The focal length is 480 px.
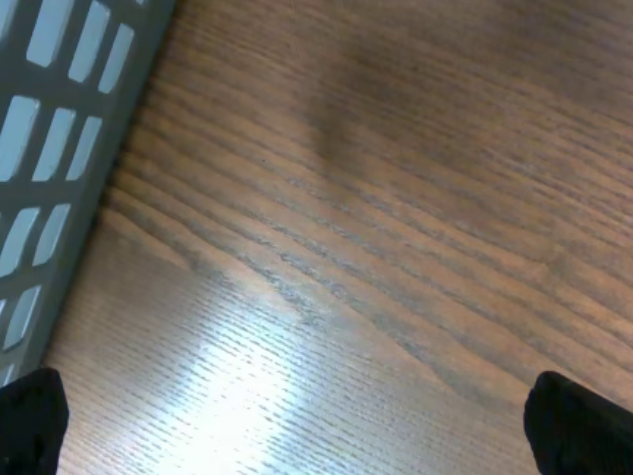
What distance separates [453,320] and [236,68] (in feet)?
0.514

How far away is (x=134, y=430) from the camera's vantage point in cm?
24.3

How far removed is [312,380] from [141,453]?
0.326ft

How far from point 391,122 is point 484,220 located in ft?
0.201

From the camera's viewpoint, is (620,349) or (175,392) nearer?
(620,349)

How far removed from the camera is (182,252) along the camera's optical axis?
0.234m

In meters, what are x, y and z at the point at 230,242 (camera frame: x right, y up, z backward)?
(-0.042, -0.002, -0.231)

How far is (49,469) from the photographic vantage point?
0.089m

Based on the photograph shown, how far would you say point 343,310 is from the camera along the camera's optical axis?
228 mm

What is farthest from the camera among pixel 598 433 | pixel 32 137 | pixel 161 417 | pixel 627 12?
pixel 161 417

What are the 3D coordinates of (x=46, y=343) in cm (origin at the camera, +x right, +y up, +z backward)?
(-13.8, -5.4, -23.5)

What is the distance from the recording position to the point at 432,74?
217 mm

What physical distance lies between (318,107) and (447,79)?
60 millimetres

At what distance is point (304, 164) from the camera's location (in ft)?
0.739

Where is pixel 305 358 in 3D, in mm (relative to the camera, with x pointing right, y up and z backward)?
(-6, -58, -231)

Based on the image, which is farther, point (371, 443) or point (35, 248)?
point (371, 443)

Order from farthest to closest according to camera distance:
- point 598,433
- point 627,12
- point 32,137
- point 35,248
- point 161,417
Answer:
1. point 161,417
2. point 627,12
3. point 35,248
4. point 32,137
5. point 598,433

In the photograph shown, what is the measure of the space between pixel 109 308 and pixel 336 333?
0.117m

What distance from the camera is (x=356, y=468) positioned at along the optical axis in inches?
9.15

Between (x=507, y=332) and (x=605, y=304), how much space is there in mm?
44

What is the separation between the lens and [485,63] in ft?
0.703

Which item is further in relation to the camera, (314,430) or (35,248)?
(314,430)

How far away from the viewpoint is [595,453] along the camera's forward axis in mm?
77
